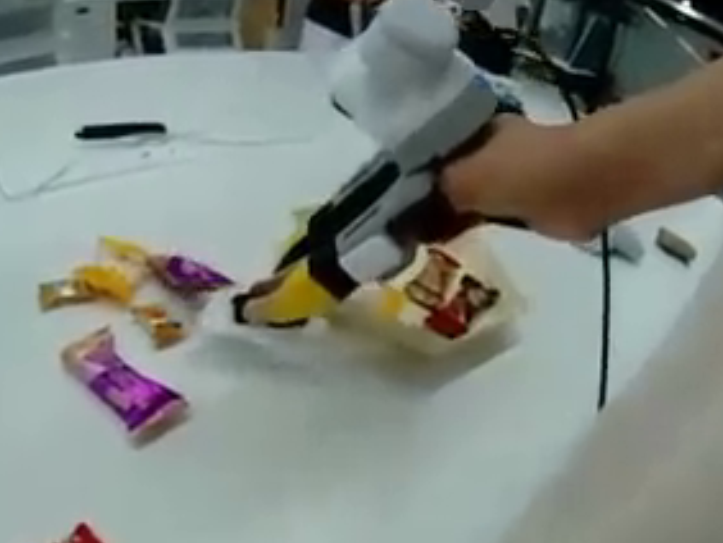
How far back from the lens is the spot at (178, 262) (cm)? approximately 40.3 cm
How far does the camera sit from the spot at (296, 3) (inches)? approximately 169.8 in
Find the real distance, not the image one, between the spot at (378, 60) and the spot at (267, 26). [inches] approximately 169.8 in
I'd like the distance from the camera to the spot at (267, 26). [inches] approximately 159.9 in
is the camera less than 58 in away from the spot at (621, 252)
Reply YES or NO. YES
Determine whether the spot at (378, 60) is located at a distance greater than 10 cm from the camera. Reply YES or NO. YES
